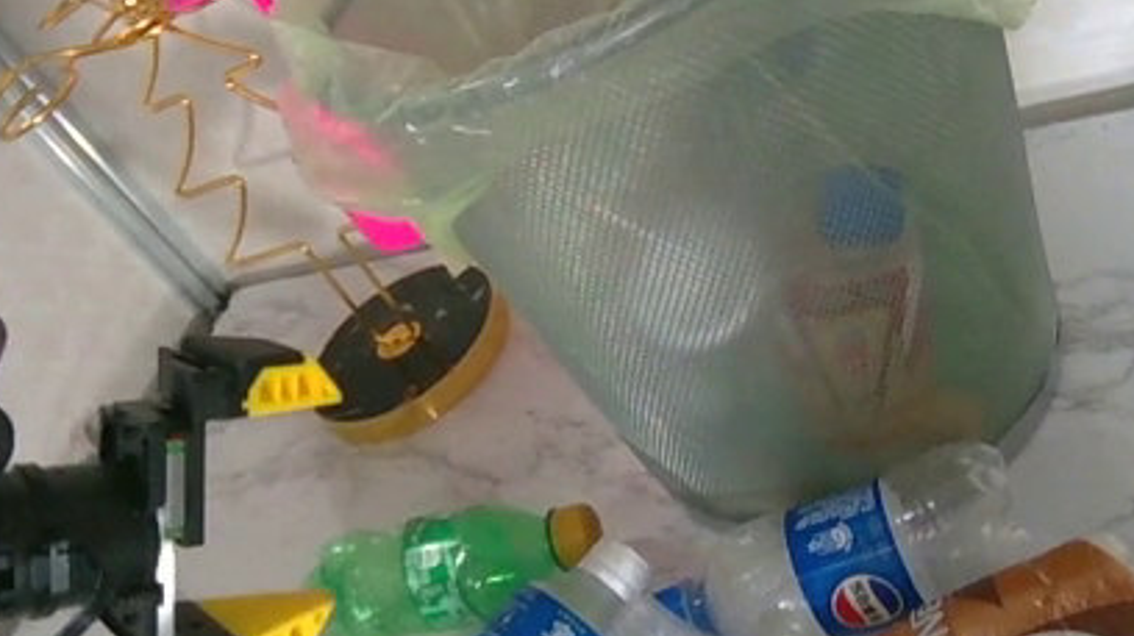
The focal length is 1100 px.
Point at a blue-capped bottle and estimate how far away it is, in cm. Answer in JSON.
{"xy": [826, 573], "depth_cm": 42.9}
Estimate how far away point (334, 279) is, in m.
0.928
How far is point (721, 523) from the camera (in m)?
0.529
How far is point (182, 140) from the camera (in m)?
0.907
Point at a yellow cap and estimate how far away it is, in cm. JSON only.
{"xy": [573, 526], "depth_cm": 52.9}
